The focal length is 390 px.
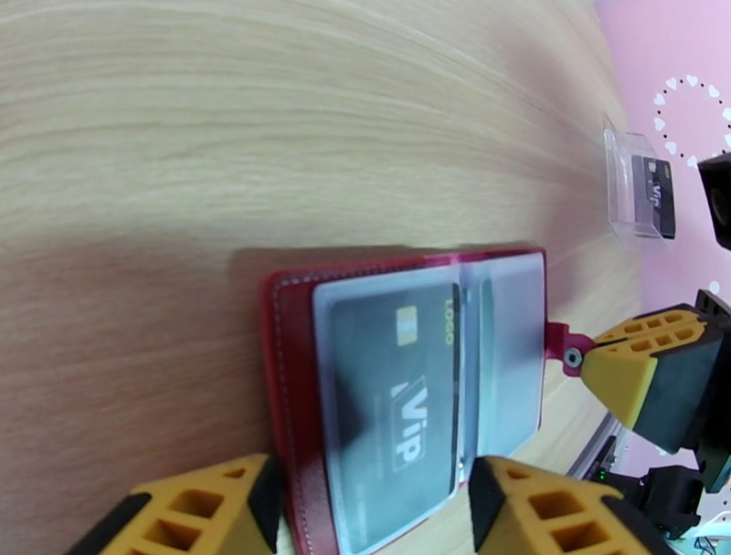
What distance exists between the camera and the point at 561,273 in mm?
219

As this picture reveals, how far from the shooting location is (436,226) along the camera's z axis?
0.136m

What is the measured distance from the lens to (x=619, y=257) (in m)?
0.341

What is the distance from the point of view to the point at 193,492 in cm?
6.8

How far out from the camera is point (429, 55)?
0.131 m

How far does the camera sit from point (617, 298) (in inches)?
13.43

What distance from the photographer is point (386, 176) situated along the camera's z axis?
0.390 ft

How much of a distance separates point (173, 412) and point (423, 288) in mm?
78

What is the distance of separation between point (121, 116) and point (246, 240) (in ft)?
0.147

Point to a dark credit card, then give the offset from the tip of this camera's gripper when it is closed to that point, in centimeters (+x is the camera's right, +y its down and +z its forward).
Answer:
(393, 392), offset (0.5, -1.7, 1.9)

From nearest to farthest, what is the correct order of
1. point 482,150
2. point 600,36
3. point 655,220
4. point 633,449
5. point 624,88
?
point 482,150, point 655,220, point 600,36, point 624,88, point 633,449

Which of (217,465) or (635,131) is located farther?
(635,131)

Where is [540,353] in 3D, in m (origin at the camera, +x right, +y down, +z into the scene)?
(0.083, 0.033, 0.172)

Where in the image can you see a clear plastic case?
(627,183)

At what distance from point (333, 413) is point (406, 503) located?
0.051 metres

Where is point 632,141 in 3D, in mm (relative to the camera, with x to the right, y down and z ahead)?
(273, -149, 302)

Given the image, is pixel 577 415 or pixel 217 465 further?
pixel 577 415

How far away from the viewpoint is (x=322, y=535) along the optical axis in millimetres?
95

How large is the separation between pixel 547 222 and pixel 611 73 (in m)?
0.417
